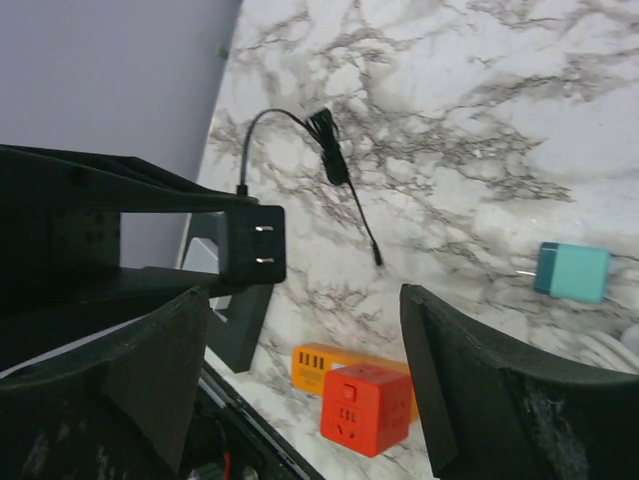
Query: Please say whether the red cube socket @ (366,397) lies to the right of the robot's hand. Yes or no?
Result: Yes.
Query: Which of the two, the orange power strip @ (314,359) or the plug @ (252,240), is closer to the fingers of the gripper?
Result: The plug.
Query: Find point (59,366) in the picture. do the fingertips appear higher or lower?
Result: Higher.
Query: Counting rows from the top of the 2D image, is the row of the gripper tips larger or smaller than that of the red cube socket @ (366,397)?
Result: Smaller.
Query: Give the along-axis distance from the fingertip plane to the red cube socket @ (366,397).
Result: 0.030 m.
